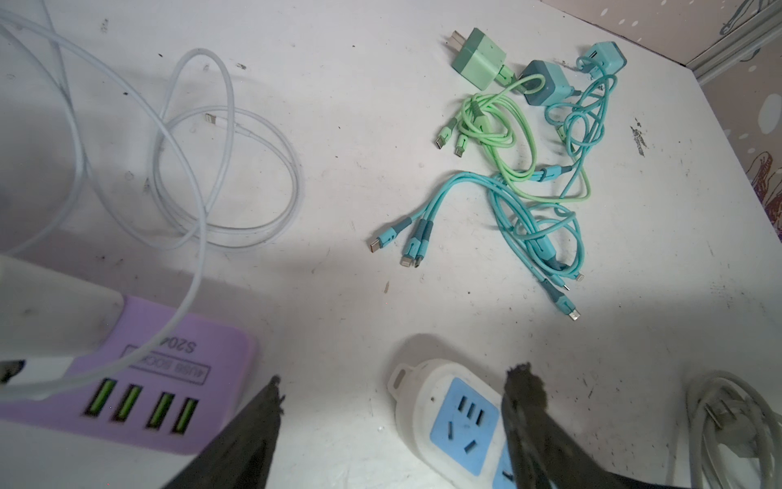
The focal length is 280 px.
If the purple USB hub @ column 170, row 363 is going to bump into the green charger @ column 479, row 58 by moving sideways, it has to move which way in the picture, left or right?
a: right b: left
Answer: a: right
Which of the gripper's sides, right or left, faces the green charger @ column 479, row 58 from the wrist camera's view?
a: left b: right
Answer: b: right
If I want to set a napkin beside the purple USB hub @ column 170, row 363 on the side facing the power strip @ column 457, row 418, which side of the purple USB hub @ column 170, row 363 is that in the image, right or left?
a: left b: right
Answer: b: right
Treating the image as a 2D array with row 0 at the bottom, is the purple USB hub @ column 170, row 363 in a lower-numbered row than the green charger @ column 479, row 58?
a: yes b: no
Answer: a: yes
